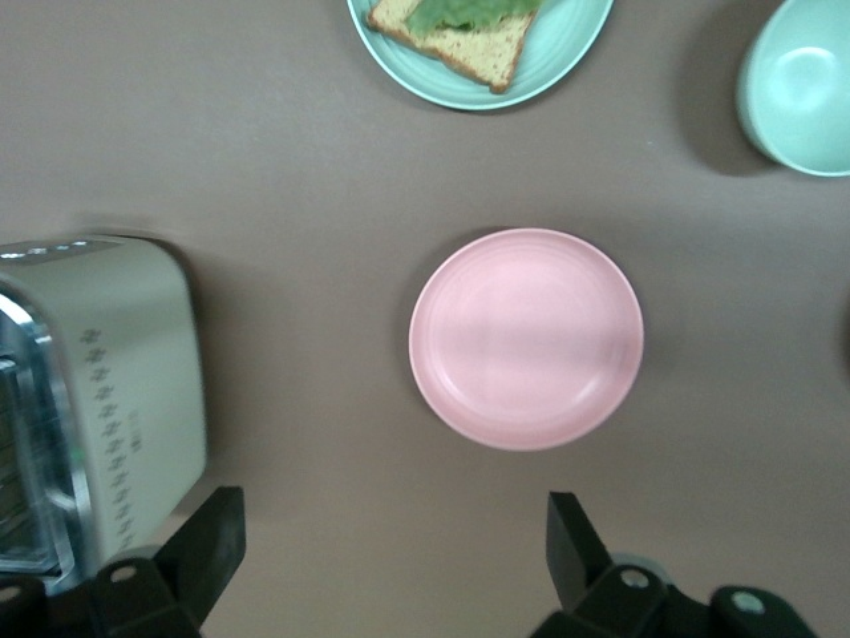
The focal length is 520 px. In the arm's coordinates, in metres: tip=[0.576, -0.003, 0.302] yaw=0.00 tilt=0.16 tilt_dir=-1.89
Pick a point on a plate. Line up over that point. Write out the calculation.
Plate: at (526, 324)
Spot straight below the gripper: (434, 313)
Error right in the image ≈ 0.081 m
Error up in the image ≈ -0.013 m
Image right, in the arm's axes = (cos(yaw), sin(yaw)) = (cos(0.00), sin(0.00)) = (1.000, 0.000)
Image up, in the arm's axes = (-sin(yaw), cos(yaw)) = (0.000, 1.000)
Move = error right × image right + error up × image up = 0.081 × (1.000, 0.000) + (-0.013) × (0.000, 1.000) = (0.081, -0.013) m
New position = tip + move = (0.576, -0.003) + (0.081, -0.013) = (0.657, -0.016) m
Length of the move = √(0.081² + (-0.013)²) = 0.082 m
Lined up before moving (within 0.02 m)? 0.082 ≥ 0.02, so no
